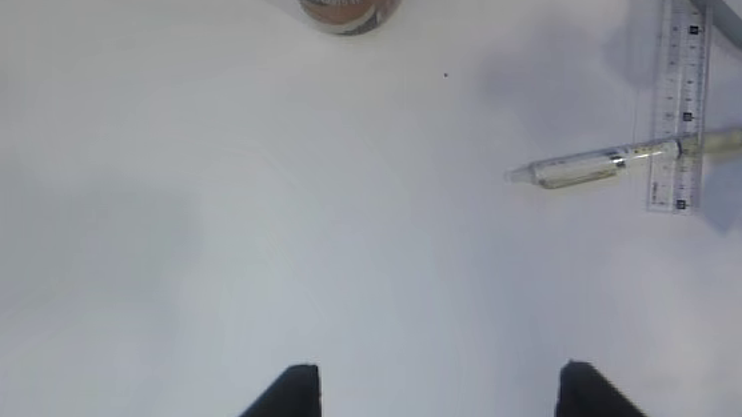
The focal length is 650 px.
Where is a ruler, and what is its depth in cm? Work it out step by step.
Pixel: (686, 27)
Endpoints: (658, 74), (708, 78)
Size in the image = √((708 - 658)² + (78 - 74)²) = 50 px
Real size ≈ 2.8 cm
Depth = focal length · real size / size in the image = 650 · 2.8 / 50 = 36.4 cm
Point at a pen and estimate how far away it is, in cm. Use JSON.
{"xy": [597, 165], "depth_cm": 37.0}
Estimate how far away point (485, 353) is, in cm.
36.9
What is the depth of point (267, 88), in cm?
37.5
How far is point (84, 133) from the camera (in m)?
0.37
